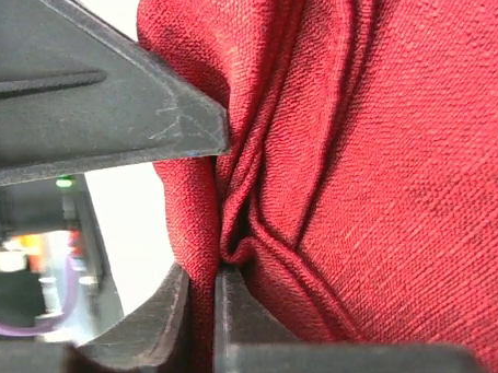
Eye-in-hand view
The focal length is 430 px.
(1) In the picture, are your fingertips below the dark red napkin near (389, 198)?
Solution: yes
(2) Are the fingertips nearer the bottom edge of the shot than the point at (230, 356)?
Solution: no
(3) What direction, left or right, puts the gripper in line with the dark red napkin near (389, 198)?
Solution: right
